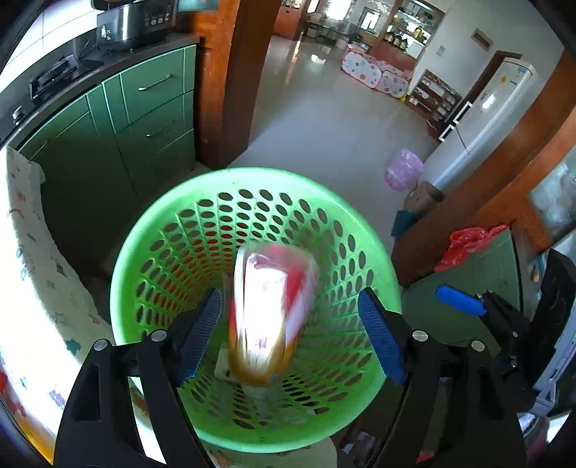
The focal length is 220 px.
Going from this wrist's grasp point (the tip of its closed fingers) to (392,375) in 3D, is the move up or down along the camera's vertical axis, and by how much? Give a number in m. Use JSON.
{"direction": "down", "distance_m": 0.018}

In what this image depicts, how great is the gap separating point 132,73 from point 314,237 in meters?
0.736

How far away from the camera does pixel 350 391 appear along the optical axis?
0.158 metres

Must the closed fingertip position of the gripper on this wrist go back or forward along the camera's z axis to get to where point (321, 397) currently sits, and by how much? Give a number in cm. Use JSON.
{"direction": "forward", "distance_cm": 3.9}

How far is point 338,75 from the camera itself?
8.797 ft

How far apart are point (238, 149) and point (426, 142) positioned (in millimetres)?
2447

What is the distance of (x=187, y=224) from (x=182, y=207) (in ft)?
0.089

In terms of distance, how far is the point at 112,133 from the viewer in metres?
0.509

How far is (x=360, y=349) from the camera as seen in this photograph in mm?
198

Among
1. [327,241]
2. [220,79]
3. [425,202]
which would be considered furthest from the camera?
[425,202]

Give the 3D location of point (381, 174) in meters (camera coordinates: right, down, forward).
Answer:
(0.721, -0.454, 1.607)

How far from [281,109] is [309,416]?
1978mm

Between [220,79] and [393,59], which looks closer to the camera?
[220,79]

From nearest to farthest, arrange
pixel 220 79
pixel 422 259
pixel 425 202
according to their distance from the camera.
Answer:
pixel 220 79, pixel 422 259, pixel 425 202

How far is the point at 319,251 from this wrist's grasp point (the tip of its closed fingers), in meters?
0.174

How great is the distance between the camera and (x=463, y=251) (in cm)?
69.2

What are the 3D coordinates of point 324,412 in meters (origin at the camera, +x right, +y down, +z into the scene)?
(0.031, 0.157, 0.146)

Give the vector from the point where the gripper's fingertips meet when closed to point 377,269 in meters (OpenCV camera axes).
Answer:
(0.097, 0.006, 0.099)

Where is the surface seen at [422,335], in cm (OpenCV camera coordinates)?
(5.2, 4.0, 6.9)

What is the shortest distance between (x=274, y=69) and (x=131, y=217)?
2.440 metres

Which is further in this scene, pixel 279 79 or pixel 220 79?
pixel 279 79

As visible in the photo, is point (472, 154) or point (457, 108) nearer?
point (472, 154)

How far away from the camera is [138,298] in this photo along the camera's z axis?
159 millimetres

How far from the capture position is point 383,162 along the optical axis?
1.708 metres

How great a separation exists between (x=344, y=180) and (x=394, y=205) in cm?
41.5

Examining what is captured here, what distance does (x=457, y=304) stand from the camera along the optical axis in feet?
0.556

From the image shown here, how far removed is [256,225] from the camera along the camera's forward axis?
0.304 m
